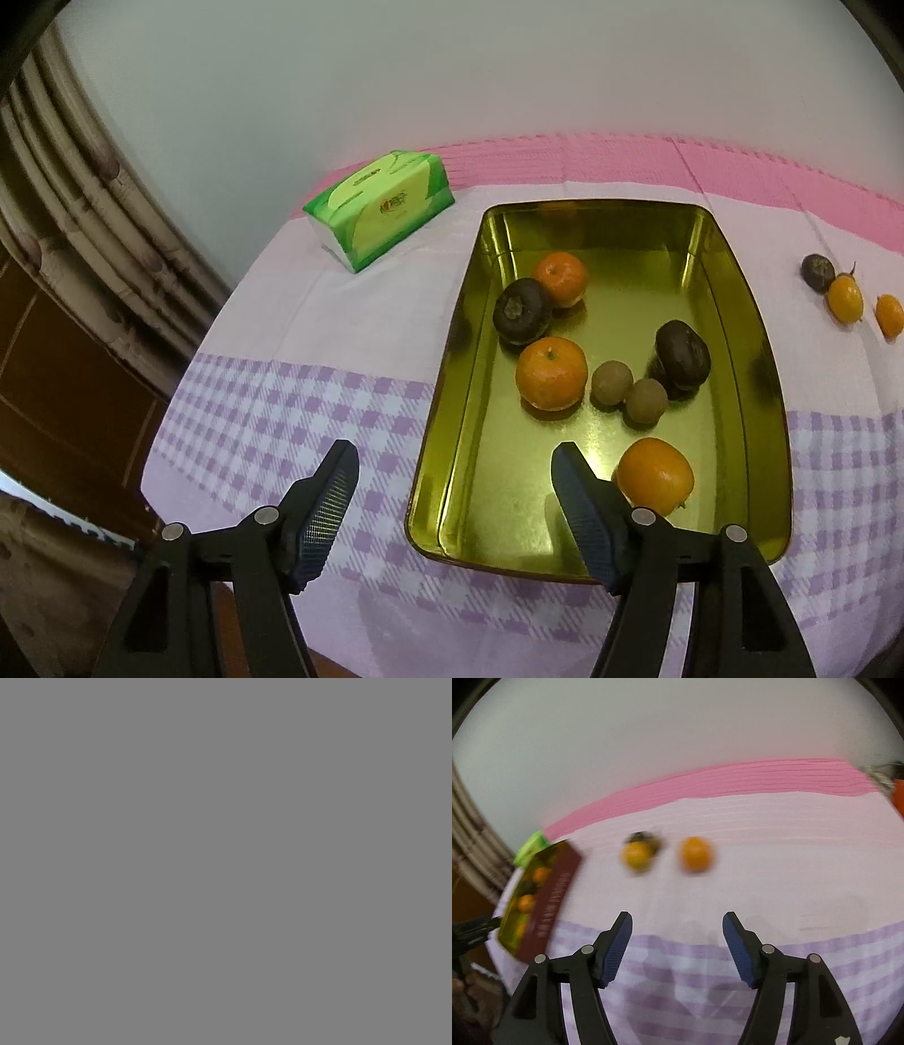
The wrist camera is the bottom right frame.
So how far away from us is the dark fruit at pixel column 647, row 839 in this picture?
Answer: Approximately 0.234 m.
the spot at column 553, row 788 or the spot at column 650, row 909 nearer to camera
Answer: The spot at column 650, row 909 is closer to the camera.
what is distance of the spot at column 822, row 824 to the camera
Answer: The camera is 0.172 m from the spot at column 822, row 824.
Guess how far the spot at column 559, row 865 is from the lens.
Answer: Around 0.251 m.
